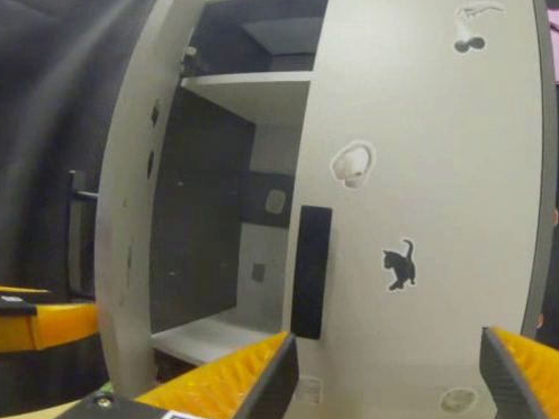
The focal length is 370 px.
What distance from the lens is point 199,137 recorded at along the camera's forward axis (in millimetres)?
561

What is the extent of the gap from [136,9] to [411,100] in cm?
81.2

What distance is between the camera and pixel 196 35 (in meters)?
0.467

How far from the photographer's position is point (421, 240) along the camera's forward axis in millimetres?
308

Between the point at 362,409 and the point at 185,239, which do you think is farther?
the point at 185,239

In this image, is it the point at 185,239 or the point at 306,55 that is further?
the point at 306,55

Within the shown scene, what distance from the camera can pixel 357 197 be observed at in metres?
0.330

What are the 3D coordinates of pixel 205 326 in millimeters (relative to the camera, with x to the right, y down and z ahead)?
(-140, 228, 597)

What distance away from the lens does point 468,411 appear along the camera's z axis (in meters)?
0.283

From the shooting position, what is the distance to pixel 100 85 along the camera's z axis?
2.433ft

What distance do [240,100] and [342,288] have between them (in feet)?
1.226

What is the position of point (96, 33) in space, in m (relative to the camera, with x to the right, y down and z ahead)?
(-0.472, -0.441, 0.684)

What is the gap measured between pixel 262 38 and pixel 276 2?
0.515 feet

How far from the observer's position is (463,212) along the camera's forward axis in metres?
0.295

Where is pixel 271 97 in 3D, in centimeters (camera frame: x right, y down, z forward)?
(-1.8, -18.7, 51.4)

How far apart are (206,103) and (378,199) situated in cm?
36.4

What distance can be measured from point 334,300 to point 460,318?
0.122 metres

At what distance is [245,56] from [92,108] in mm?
408

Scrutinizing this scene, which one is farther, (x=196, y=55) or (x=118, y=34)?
(x=118, y=34)

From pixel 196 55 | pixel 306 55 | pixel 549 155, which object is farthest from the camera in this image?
pixel 306 55

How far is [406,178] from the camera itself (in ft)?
1.032

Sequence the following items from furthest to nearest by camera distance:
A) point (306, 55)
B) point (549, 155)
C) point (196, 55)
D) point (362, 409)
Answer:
point (306, 55) > point (196, 55) > point (362, 409) > point (549, 155)

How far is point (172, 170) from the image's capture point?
512 mm
